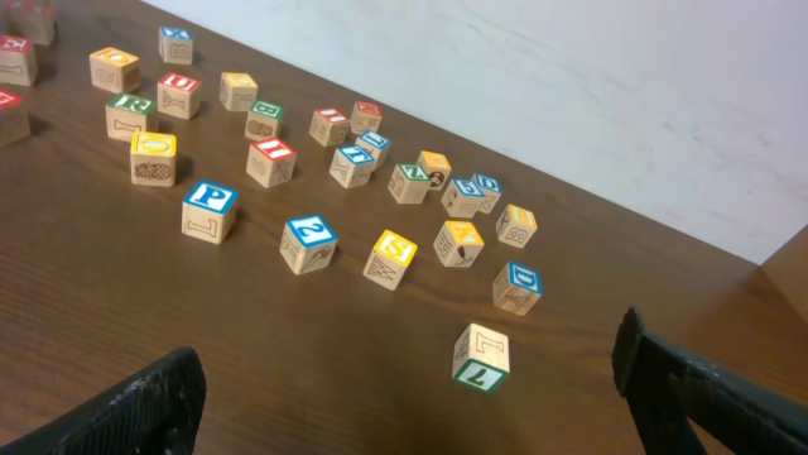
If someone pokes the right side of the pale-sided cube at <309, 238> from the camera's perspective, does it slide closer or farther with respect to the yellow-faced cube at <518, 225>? farther
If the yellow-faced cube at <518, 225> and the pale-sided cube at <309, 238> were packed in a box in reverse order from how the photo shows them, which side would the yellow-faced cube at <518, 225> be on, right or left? left
